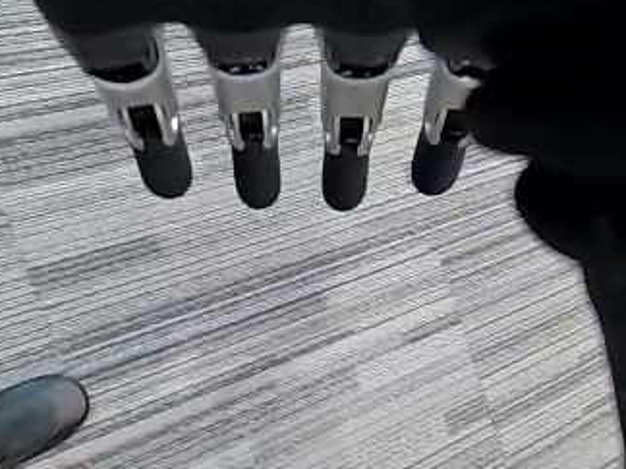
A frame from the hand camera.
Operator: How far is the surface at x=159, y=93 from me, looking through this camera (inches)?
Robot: ~5.8 inches
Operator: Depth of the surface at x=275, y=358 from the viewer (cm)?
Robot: ~61.8 centimeters
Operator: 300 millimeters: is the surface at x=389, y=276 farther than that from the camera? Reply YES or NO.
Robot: YES
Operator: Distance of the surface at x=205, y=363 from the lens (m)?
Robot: ~0.596 meters
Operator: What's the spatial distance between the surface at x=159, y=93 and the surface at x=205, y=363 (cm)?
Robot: ~48.2 centimeters
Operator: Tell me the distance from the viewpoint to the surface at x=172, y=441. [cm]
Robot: ~57.2 centimeters
